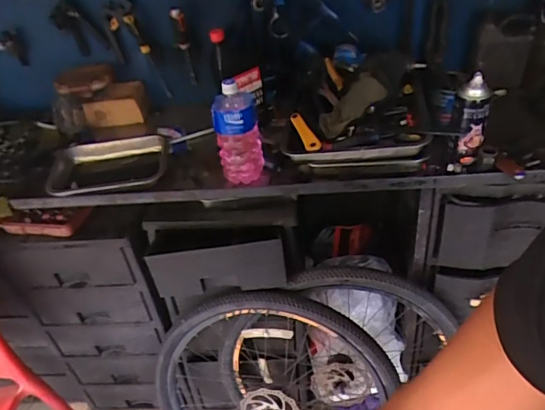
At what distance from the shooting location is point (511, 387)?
26.7 cm

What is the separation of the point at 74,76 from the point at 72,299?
0.594 metres

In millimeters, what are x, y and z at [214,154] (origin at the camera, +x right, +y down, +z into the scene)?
(-137, -121, 1094)

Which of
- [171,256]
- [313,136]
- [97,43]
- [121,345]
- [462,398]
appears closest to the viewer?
[462,398]

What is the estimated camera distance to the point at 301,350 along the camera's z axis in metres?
1.153

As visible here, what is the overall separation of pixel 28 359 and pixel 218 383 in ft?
1.966

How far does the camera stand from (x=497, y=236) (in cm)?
97.4

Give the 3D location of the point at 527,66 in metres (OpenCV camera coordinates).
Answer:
(0.607, -0.330, 1.097)

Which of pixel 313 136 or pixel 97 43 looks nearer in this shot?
pixel 313 136

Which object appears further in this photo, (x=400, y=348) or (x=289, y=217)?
(x=400, y=348)

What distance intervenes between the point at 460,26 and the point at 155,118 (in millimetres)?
821

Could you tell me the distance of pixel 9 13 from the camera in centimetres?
117.0

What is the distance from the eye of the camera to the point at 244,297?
1.083 metres

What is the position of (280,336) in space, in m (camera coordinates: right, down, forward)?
(0.019, 0.317, 1.115)

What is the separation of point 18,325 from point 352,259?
98.9 centimetres

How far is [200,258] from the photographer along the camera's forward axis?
1022 millimetres

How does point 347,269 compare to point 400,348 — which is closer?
point 347,269

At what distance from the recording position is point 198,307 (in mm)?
1147

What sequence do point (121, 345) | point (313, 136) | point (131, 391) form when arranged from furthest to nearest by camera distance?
1. point (131, 391)
2. point (121, 345)
3. point (313, 136)

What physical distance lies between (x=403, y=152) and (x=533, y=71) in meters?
0.494

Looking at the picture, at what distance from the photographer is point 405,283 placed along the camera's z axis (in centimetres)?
106.4

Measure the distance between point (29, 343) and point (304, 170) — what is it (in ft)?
3.321

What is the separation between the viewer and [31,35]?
3.923ft
